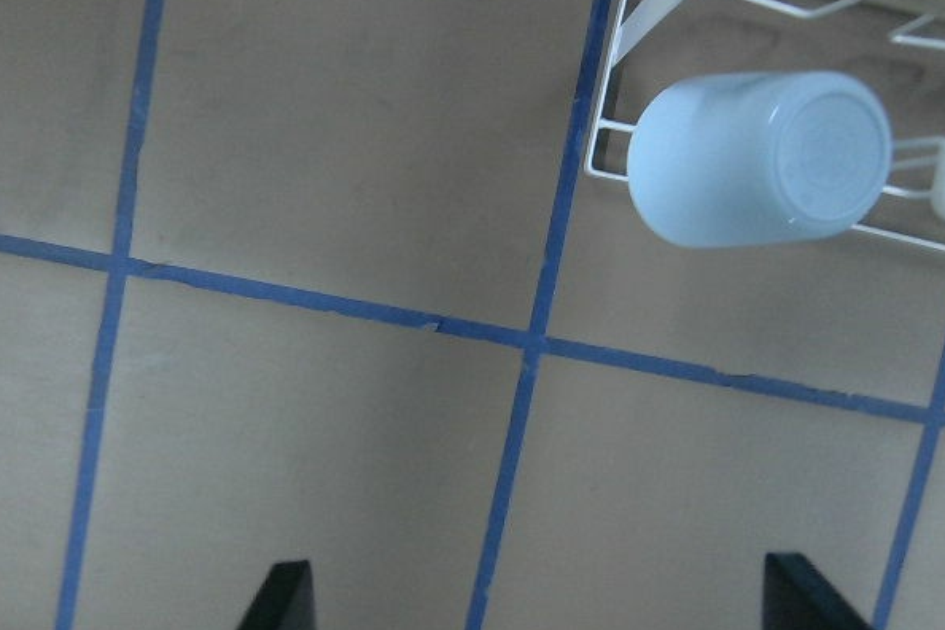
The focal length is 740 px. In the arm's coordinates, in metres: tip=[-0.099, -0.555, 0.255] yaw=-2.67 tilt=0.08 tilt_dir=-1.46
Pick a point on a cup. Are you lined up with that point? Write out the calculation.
Cup: pixel (742, 159)
Going straight down, the gripper lands at: (489, 389)
Gap right in the image ≈ 0.085 m
Gap up in the image ≈ 0.104 m
Image right, in the arm's axes = (cos(yaw), sin(yaw)) = (cos(-2.67), sin(-2.67)) = (-0.891, -0.454)
Image up, in the arm's axes = (-sin(yaw), cos(yaw)) = (0.454, -0.891)
Move = gap right × image right + gap up × image up = 0.085 × (-0.891, -0.454) + 0.104 × (0.454, -0.891) = (-0.029, -0.131) m
Goal = tip + move = (-0.099, -0.555) + (-0.029, -0.131) = (-0.128, -0.686) m
Distance to move = √((-0.029)² + (-0.131)²) = 0.134 m
Lined up (within 0.02 m)? 0.134 ≥ 0.02, so no
